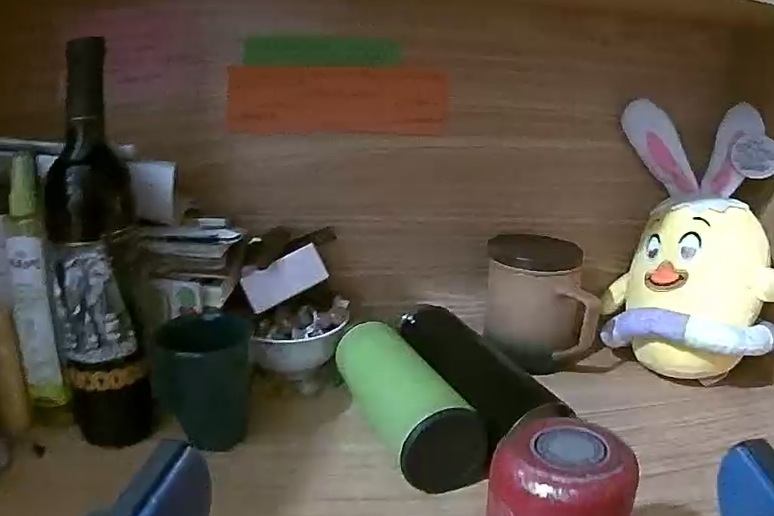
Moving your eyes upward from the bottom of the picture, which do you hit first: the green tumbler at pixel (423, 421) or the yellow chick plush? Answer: The green tumbler
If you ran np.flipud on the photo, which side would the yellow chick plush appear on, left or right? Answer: Right
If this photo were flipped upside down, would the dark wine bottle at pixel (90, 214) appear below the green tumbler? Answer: Yes
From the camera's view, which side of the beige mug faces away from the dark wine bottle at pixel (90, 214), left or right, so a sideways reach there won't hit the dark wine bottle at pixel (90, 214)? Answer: Right
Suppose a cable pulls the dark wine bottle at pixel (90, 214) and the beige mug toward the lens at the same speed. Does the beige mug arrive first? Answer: No
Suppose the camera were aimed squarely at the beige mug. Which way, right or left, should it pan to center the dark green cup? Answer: Left
